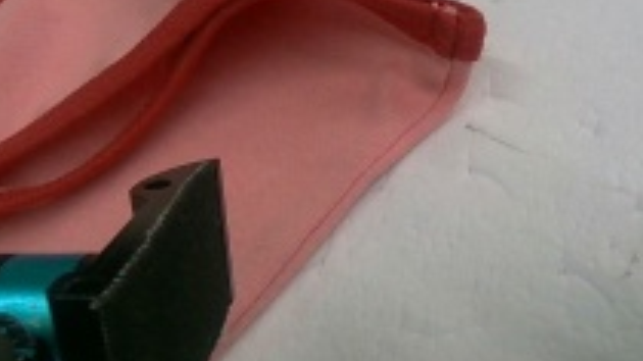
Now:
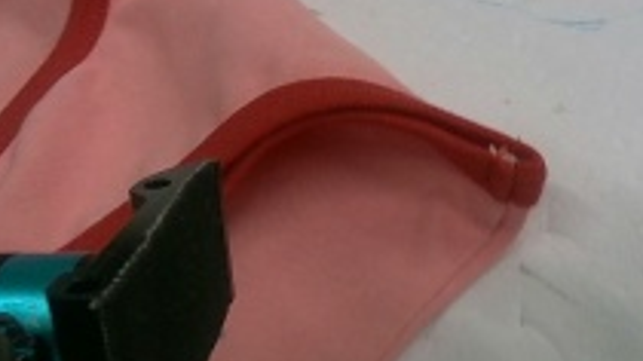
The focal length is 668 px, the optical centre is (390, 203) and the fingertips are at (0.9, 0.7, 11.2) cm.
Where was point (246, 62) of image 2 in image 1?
out of view
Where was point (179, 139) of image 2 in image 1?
[137, 28]
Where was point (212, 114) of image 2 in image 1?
out of view
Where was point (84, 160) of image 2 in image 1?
[42, 60]
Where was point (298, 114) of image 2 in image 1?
out of view
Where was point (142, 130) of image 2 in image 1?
[100, 29]
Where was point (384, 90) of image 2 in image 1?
out of view
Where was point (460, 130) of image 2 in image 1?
out of view
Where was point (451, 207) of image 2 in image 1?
[399, 76]
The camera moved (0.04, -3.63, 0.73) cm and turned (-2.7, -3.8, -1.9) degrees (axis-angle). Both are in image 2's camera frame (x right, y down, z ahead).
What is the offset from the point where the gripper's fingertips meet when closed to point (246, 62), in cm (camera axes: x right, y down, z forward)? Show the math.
Match in image 1: out of view, so can't triangulate
Depth by eye ≈ 14.2 cm
Right of the camera = (x - centre x) × depth / focal length = (246 - 390) × 14.2 / 668 = -3.1 cm
Down from the camera = (y - centre y) × depth / focal length = (62 - 203) × 14.2 / 668 = -3.0 cm
Offset = (right, down, depth) - fingertips = (-3.1, -3.0, 14.2) - (0.9, 0.7, 11.2) = (-4.0, -3.7, 3.0) cm
Would the fingertips close on that exact spot? no
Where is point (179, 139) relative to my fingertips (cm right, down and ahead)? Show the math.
Match in image 1: (137, 28)
Lens distortion: small
With the camera's turn undone = (137, 28) rotated by (2.7, 3.8, 1.9) degrees = (190, -9)
Disparity in y = -9 - 139 = -148 px
Pixels from centre = -9 - 203 = -212 px
Depth = (focal length × move down - pixels from centre × move ahead) / disparity = (668 × (-3.63) - (-212) × 0.73) / (-148) = (-2424.84 - (-154.76)) / (-148) = -2270.08 / (-148) = 15.3 cm
Right of the camera = (x - centre x) × depth / focal length = (179 - 390) × 15.3 / 668 = -4.8 cm
Down from the camera = (y - centre y) × depth / focal length = (139 - 203) × 15.3 / 668 = -1.5 cm
Offset = (right, down, depth) - fingertips = (-4.8, -1.5, 15.3) - (0.9, 0.7, 11.2) = (-5.7, -2.2, 4.1) cm
Would the fingertips close on that exact spot? no
